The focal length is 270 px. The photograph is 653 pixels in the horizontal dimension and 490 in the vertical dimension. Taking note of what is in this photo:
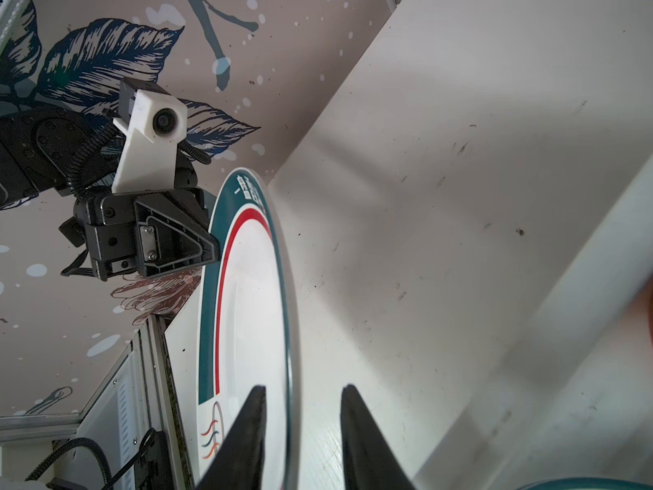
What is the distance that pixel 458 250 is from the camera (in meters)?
0.26

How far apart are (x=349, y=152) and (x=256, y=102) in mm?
192

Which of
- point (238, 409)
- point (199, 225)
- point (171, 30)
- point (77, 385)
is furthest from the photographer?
point (77, 385)

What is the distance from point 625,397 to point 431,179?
8.01 inches

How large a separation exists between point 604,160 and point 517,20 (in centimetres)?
18.2

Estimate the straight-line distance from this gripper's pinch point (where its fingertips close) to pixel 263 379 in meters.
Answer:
0.06

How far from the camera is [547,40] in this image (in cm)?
28.3

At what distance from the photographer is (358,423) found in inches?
3.00

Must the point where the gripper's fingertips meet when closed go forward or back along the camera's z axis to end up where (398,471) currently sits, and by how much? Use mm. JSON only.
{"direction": "back", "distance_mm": 31}

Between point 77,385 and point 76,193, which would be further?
point 77,385

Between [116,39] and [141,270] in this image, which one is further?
[116,39]

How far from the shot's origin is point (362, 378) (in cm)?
27.2

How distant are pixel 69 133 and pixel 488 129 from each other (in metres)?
0.40

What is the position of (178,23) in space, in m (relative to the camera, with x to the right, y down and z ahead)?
(-0.194, -0.271, 0.340)

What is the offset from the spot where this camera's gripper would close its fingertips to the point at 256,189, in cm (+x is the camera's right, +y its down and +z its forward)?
(-2.4, -7.4, 3.3)

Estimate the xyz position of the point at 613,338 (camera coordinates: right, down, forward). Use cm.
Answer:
(18.4, 5.6, 19.5)

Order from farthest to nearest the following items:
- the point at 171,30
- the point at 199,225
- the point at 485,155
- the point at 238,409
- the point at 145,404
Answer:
1. the point at 145,404
2. the point at 171,30
3. the point at 485,155
4. the point at 199,225
5. the point at 238,409

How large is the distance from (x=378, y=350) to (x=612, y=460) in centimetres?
15.2

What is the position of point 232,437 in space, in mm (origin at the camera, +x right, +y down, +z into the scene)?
(-24, 46, 69)

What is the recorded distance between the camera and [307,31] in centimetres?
43.4

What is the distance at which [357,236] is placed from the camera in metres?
0.33

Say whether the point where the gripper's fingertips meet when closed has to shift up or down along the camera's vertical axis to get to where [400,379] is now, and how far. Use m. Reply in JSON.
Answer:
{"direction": "down", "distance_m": 0.063}

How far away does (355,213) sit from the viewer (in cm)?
34.1

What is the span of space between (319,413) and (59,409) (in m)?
0.63

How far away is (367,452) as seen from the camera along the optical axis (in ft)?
0.22

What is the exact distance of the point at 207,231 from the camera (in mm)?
205

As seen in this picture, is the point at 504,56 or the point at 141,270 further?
the point at 504,56
